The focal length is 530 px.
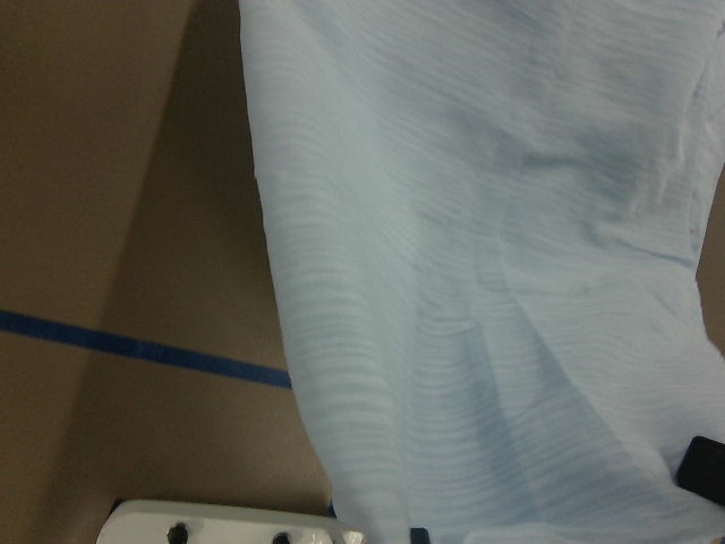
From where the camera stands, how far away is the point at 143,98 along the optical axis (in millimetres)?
256

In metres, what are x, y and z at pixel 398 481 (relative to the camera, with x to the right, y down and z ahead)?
(0.011, 0.065, 0.166)

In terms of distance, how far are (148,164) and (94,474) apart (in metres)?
0.16

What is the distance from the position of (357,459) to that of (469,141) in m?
0.20

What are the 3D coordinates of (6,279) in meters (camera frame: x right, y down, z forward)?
(-0.169, 0.002, 0.248)

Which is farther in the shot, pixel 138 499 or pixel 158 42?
pixel 138 499

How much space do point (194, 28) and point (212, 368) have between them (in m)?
0.17

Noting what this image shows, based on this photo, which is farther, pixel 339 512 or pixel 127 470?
pixel 127 470

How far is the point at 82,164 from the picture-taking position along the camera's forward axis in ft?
0.83

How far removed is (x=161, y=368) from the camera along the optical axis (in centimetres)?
27.6

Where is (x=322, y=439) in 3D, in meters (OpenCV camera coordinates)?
(-0.013, 0.052, 0.169)

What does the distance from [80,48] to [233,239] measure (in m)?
0.11

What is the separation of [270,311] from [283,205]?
0.12 meters

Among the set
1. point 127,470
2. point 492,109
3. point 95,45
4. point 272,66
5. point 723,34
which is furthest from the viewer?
point 723,34

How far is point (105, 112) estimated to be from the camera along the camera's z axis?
252 millimetres

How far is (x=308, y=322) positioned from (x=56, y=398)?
0.16 metres

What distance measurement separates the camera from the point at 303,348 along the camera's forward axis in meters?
0.18

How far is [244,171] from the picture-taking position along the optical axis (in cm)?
27.8

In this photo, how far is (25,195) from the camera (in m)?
0.25

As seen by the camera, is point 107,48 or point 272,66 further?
point 107,48

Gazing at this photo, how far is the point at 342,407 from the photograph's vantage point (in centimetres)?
17.0

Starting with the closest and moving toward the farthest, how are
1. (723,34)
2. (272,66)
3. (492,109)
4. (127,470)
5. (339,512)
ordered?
(339,512) → (272,66) → (127,470) → (492,109) → (723,34)

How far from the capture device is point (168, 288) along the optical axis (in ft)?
0.90
